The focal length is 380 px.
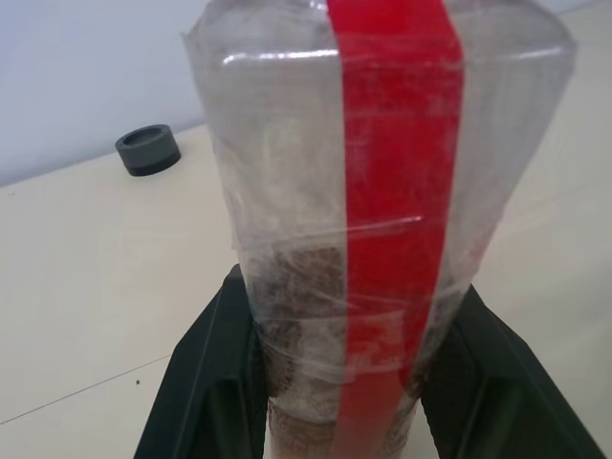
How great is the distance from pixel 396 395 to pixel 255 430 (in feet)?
0.082

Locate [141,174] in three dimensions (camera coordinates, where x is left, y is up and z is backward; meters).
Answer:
(0.196, 0.067, -0.444)

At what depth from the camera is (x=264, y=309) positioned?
0.063 m

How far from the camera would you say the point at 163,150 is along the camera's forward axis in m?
0.438

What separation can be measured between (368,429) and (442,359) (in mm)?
20

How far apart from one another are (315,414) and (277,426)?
0.53 inches

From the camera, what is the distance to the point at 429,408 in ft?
0.229

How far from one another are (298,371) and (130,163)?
0.441m

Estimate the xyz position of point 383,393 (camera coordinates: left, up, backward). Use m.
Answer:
(-0.013, -0.028, -0.066)

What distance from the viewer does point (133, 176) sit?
0.451 m

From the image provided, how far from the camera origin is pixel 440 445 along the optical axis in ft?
0.218

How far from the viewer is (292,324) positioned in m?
0.061

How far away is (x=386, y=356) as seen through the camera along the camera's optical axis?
62 mm

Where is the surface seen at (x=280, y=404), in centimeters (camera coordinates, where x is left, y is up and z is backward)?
(0.5, -3.3, -7.1)

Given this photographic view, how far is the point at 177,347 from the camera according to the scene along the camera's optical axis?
0.061 meters

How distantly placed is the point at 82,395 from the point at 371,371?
8.43 inches

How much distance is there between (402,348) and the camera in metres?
0.062
